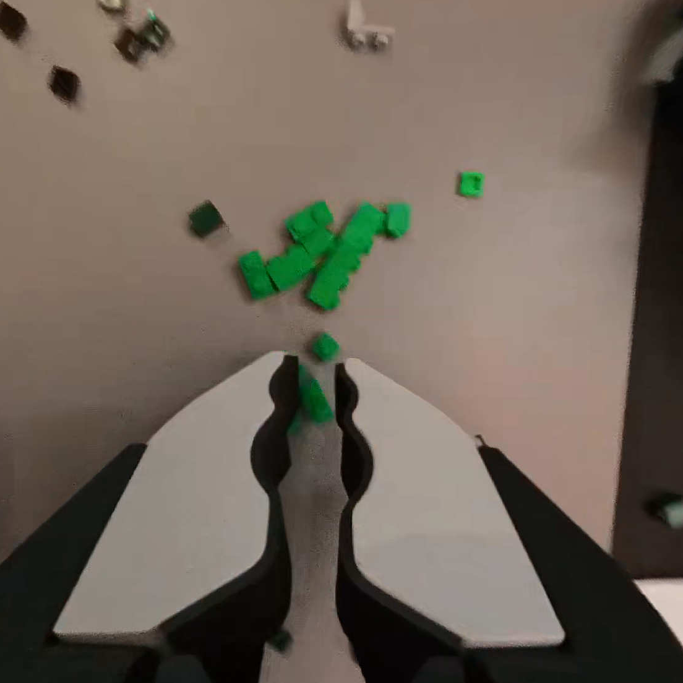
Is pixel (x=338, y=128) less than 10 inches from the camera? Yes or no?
Yes

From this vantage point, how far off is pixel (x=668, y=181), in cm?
19.7 centimetres from the camera.

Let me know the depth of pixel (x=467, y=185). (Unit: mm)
Roughly 193 millimetres.

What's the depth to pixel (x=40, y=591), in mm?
Depth: 62 millimetres.

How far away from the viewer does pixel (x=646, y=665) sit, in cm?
Approximately 5.8 centimetres.

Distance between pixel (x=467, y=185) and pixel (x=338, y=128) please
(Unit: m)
Around 0.051 metres.

